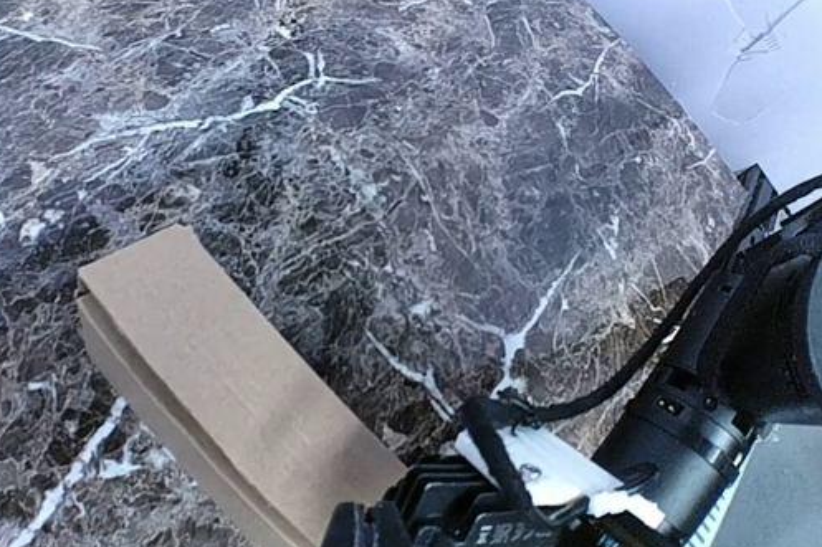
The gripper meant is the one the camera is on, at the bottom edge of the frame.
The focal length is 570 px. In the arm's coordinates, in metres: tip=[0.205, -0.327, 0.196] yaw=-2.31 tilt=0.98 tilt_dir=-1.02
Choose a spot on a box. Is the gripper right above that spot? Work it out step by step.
Box: at (268, 442)
Where the gripper would land: (262, 517)
Error right in the picture ≈ 0.001 m
Error up in the picture ≈ 0.026 m
Picture right, in the arm's axes = (cos(yaw), sin(yaw)) = (cos(-2.31), sin(-2.31)) = (-0.674, -0.739)
Picture up, in the arm's axes = (-sin(yaw), cos(yaw)) = (0.739, -0.674)
Move = error right * picture right + error up * picture up = 0.001 * (-0.674, -0.739) + 0.026 * (0.739, -0.674) = (0.019, -0.018) m
New position = tip + move = (0.205, -0.327) + (0.019, -0.018) = (0.224, -0.345) m
Distance to move = sqrt(0.019^2 + (-0.018)^2) = 0.026 m
Lined up (within 0.02 m)? 0.026 >= 0.02, so no
